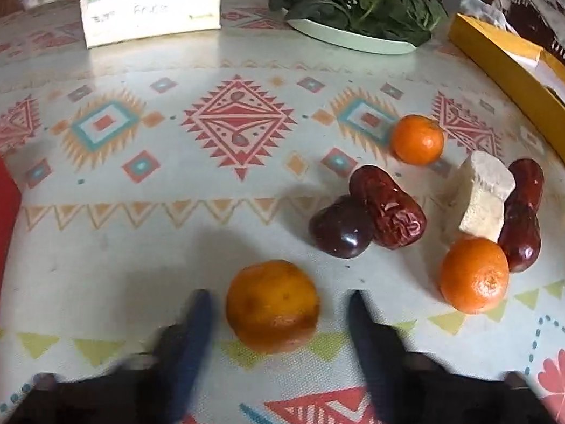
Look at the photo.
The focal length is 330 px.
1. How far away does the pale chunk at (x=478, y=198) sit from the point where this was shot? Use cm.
roughly 13.9 cm
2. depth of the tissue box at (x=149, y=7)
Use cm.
roughly 25.0 cm
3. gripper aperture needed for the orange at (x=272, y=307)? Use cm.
roughly 3.2 cm
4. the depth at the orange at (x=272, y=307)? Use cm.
roughly 10.0 cm
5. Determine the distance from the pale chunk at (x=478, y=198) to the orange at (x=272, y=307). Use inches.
roughly 4.4 in
